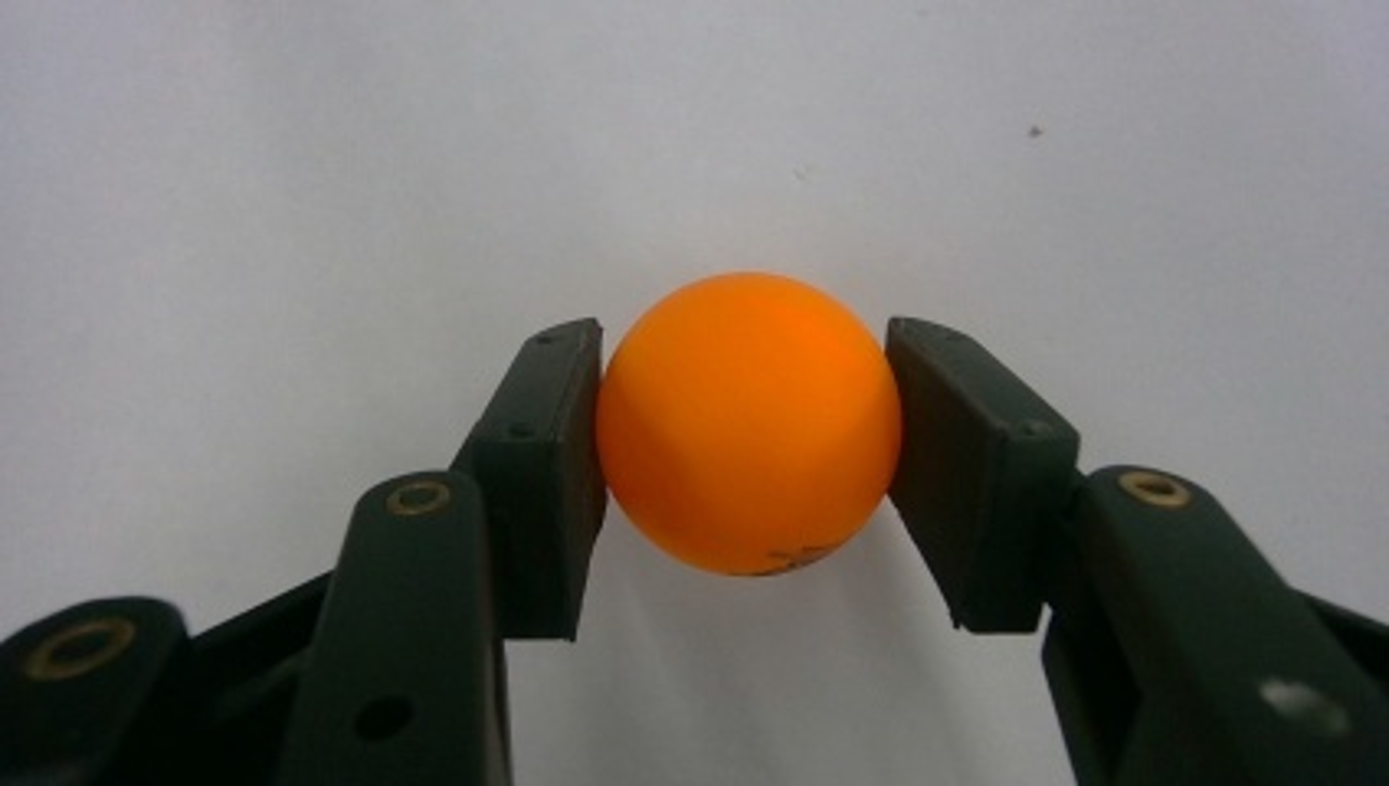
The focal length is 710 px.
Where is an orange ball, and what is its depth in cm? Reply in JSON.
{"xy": [748, 411], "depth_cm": 8.9}
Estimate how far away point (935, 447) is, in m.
0.089
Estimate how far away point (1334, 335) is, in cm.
13.2
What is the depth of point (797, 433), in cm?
8.8
